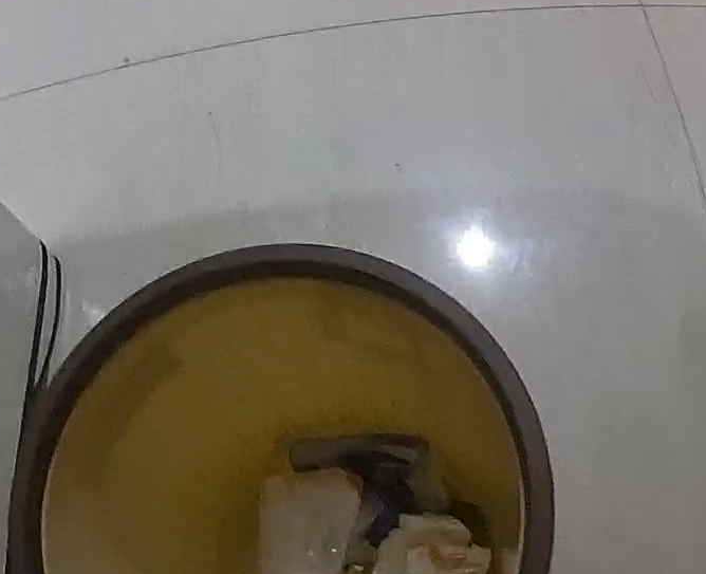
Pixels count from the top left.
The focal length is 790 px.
### Along the viewing direction, how far away is the spot at pixel [527, 232] in centimeters?
Somewhere near 65.1 centimeters.

### Where along the depth axis is the spot at pixel [22, 87], counting from the camera in centimeters?
84.2 centimeters or so.

### What's the camera depth reading for the spot at pixel [661, 475] in centimeters?
It's about 54.5 centimeters away.

### Check: the spot at pixel [371, 178] nearer than 100 centimeters to camera?
yep

### How far do you reckon the spot at pixel [228, 348] is from the spot at pixel [371, 178] in centimeters?
That's roughly 31.4 centimeters.

